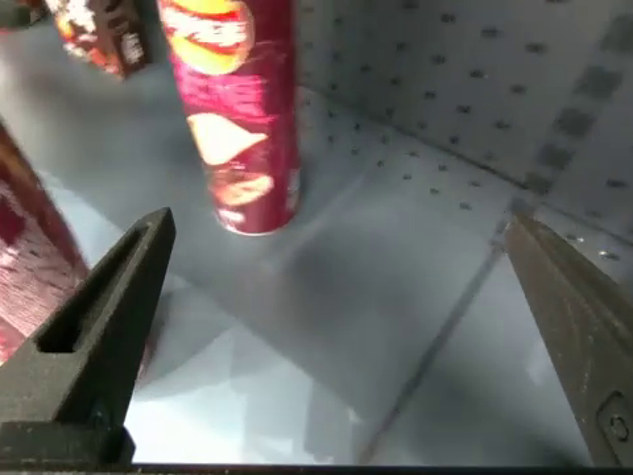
> From the camera, how far is the surface at (397, 93) (inches)?
11.8
> I need to know if the surface at (613, 118) is closer than 20 in to the camera. Reply YES or NO.
YES.
> Please give distance of the surface at (9, 215) from the surface at (462, 316). (Unit: inches)
10.3
> i need the depth for the surface at (541, 359)
(Unit: inches)
10.9
> Which is nearer to us in this shot, the surface at (9, 215) or the surface at (462, 316)?
surface at (9, 215)
